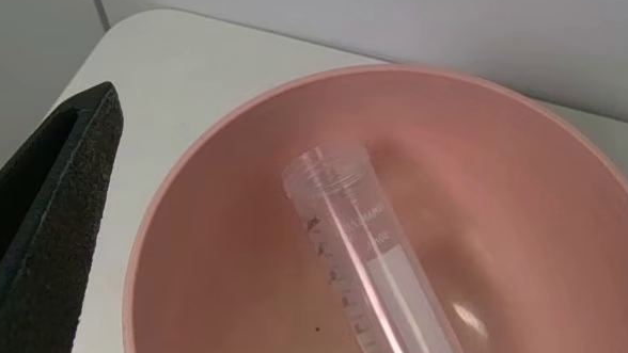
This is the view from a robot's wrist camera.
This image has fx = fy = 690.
1. From this vantage point, how far off is the point at (x=474, y=231) in centimeters? Number only.
25.4
2. What's the z-distance of the point at (x=558, y=170) from the camera in centimeters? Number only.
22.0
3. Now determine: the point at (x=129, y=117) or the point at (x=301, y=311), which is farther from the camera?
point at (x=129, y=117)
4. From where the camera stands, is the point at (x=236, y=309) or the point at (x=370, y=2) closer?
point at (x=236, y=309)
